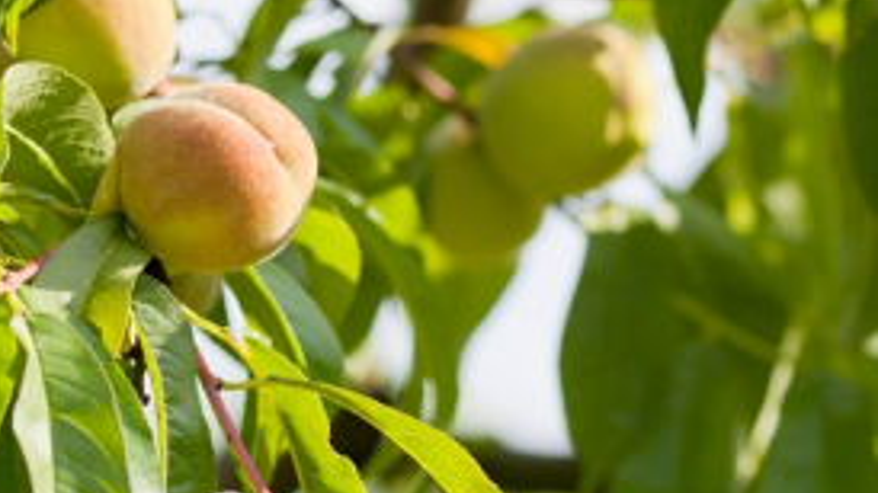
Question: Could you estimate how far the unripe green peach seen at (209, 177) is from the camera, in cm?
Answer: 71.1 cm, roughly.

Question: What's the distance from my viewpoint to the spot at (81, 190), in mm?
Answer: Maybe 729 mm.

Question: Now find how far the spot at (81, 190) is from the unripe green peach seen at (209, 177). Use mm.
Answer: About 35 mm apart.

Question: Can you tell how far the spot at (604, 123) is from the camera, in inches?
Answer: I'd estimate 39.6 in.

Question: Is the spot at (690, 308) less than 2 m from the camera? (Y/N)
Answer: Y

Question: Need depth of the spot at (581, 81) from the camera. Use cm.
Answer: Somewhere near 101.4 cm.

